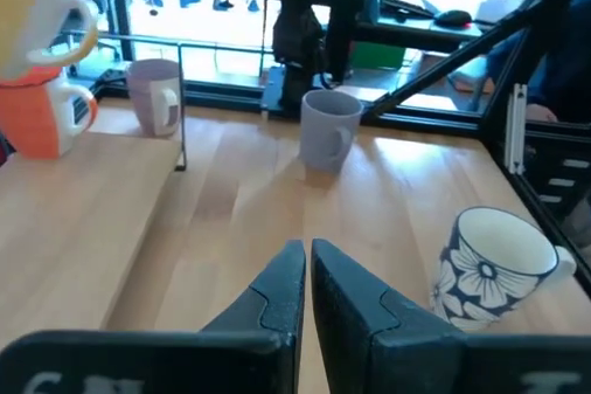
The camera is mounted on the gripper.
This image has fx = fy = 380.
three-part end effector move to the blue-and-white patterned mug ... Right 0.175 m, down 0.143 m, forward 0.181 m.
